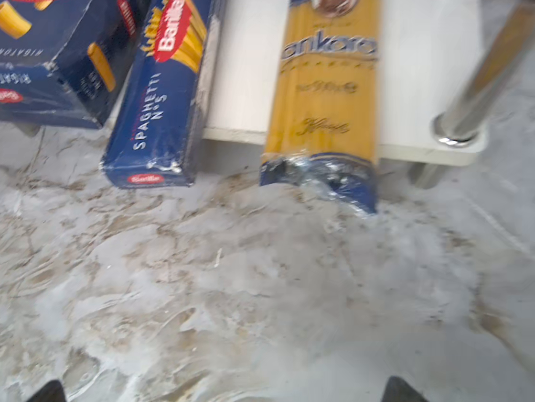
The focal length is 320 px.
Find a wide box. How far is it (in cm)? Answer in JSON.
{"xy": [36, 51], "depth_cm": 26.2}
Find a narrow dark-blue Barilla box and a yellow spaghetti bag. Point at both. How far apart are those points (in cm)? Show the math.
Narrow dark-blue Barilla box: pixel (150, 155), depth ≈ 23.6 cm
Yellow spaghetti bag: pixel (319, 151), depth ≈ 21.8 cm
Difference in the image plane ≈ 11.8 cm
Depth difference = 23.6 - 21.8 = 1.8 cm
Straight-line distance = √(difference in the image plane² + depth difference²) = √(11.8² + 1.8²) = 11.9 cm
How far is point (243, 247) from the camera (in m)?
0.30
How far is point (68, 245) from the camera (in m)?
0.34
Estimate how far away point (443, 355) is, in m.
0.24
